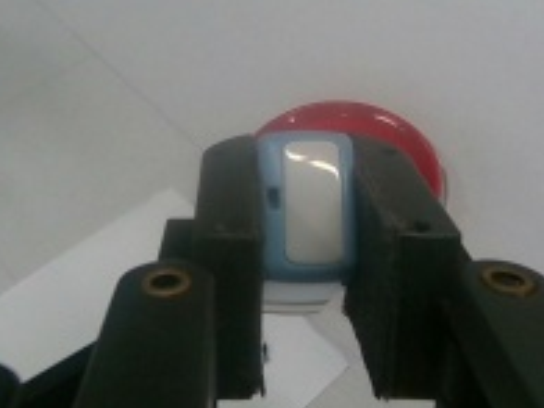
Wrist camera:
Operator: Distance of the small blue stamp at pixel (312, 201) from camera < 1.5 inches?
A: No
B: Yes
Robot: A
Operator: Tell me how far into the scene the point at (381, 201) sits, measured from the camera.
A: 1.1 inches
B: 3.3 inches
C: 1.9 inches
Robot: B
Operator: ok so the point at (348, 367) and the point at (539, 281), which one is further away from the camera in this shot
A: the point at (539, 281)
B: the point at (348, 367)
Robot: B
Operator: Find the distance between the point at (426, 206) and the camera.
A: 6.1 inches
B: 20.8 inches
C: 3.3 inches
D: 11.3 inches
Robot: C
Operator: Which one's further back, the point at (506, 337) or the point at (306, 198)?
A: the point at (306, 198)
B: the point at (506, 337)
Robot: A
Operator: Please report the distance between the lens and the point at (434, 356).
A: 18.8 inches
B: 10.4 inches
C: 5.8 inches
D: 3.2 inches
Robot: D
